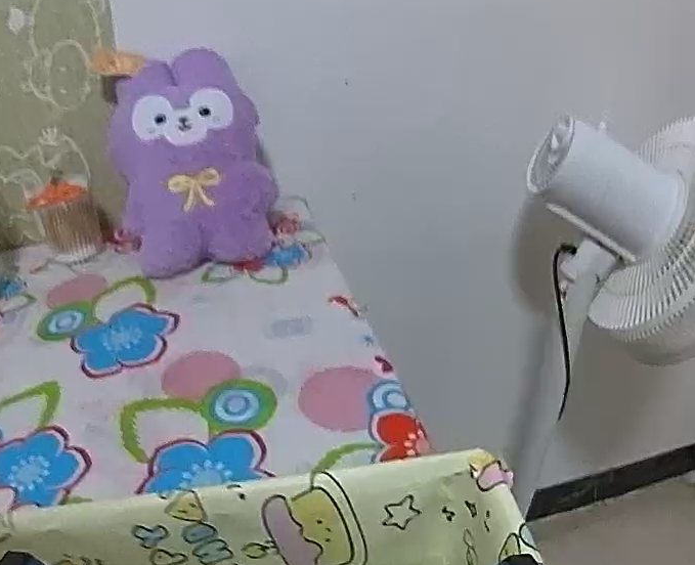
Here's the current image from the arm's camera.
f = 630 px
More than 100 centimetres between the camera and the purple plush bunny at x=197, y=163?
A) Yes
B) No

B

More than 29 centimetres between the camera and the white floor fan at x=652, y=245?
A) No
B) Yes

B

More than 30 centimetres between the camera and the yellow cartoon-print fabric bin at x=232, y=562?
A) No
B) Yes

A

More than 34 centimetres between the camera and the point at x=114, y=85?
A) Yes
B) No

A

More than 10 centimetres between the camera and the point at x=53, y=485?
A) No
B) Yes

B

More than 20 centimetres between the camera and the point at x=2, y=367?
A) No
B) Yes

B

